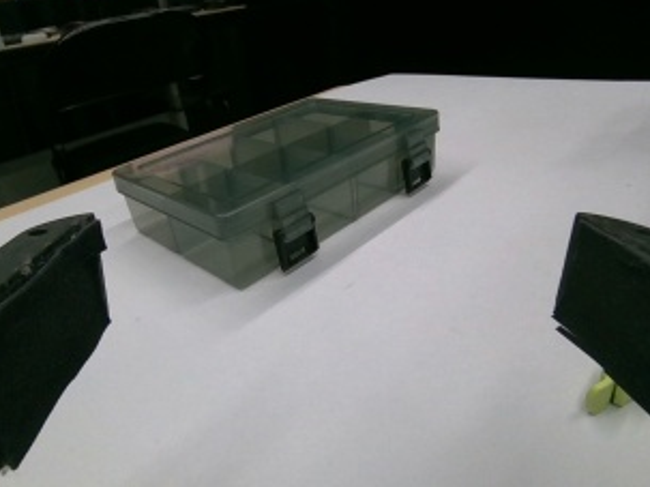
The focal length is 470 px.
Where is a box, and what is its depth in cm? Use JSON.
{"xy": [282, 185], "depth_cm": 25.5}
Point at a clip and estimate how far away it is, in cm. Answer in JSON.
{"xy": [606, 393], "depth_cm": 15.7}
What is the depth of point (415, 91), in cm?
59.8
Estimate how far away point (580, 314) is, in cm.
8.5
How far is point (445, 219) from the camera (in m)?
0.29
